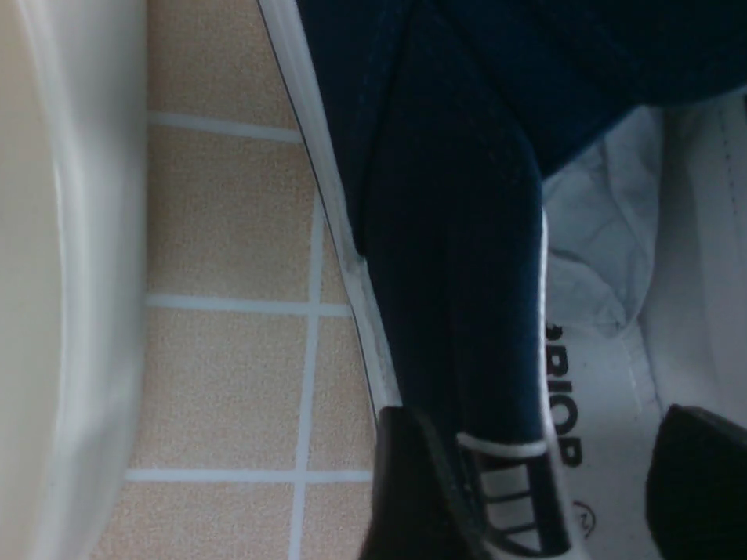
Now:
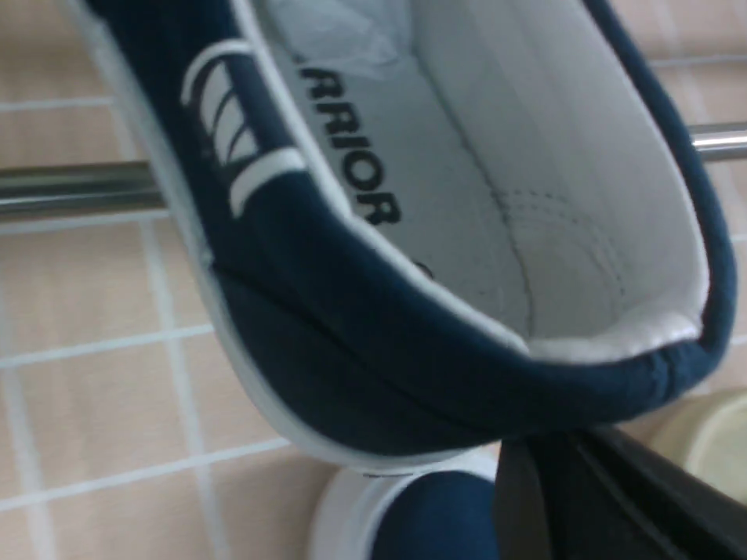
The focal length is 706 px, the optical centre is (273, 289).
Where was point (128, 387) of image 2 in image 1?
out of view
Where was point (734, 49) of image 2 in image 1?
out of view
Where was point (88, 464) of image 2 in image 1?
out of view
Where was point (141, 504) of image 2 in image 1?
out of view
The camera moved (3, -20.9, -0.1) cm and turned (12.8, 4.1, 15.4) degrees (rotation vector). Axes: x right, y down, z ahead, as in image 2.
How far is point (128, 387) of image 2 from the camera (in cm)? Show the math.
In image 1: out of view, so can't triangulate
Depth ≈ 21.2 cm
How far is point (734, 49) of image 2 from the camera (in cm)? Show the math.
In image 1: out of view, so can't triangulate
Depth ≈ 30.6 cm
